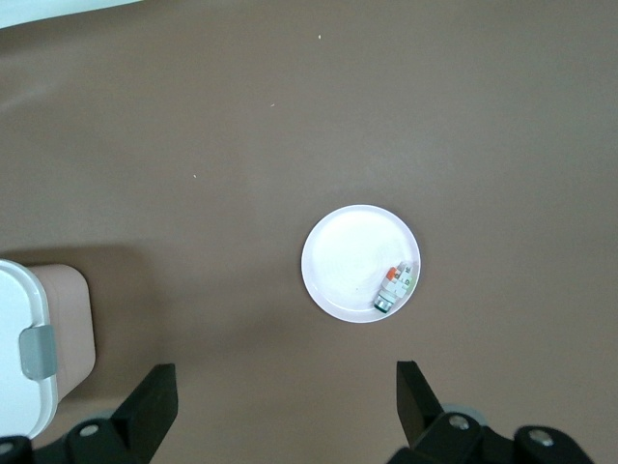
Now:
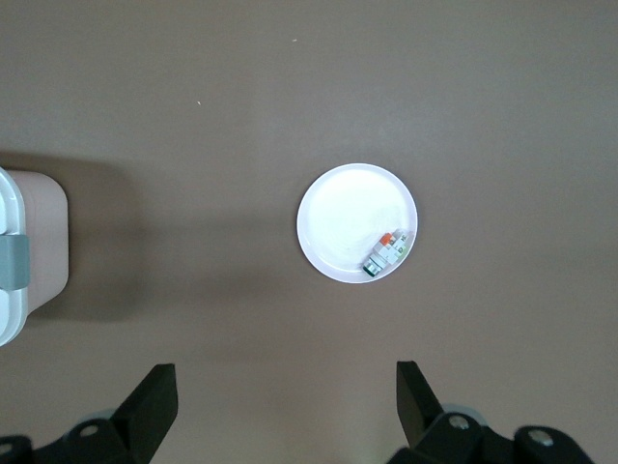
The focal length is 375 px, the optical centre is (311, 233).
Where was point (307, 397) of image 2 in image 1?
[342, 447]
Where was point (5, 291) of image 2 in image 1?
[35, 381]
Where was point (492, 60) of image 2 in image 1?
[461, 87]
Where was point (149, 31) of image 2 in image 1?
[142, 122]
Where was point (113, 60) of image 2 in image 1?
[115, 152]
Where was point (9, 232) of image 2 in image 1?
[34, 325]
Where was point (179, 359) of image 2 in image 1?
[206, 425]
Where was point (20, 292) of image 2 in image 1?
[50, 380]
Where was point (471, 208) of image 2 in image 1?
[471, 229]
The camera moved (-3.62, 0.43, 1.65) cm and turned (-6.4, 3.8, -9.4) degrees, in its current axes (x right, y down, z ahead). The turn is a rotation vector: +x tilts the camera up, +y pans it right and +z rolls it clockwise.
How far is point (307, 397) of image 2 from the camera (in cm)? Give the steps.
Match in image 1: (342, 447)
Lens distortion: small
Without the rotation = (342, 447) rotated by (6.4, -3.8, 9.4) degrees = (286, 395)
Shift in x = 286 - 307 = -21 px
Pixels from centre = 286 - 311 = -25 px
Depth = (focal length · move right - pixels from centre · move ahead) / shift = (375 · (-3.62) - (-25) · 1.65) / (-21) = (-1357.5 - (-41.25)) / (-21) = -1316.25 / (-21) = 62.7 cm
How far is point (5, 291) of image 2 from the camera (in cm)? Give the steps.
Match in image 1: (35, 381)
Lens distortion: small
Without the rotation = (35, 381) rotated by (6.4, -3.8, 9.4) degrees = (-14, 292)
Shift in x = -14 - 5 = -19 px
Pixels from centre = -14 - 311 = -325 px
Depth = (focal length · move right - pixels from centre · move ahead) / shift = (375 · (-3.62) - (-325) · 1.65) / (-19) = (-1357.5 - (-536.25)) / (-19) = -821.25 / (-19) = 43.2 cm
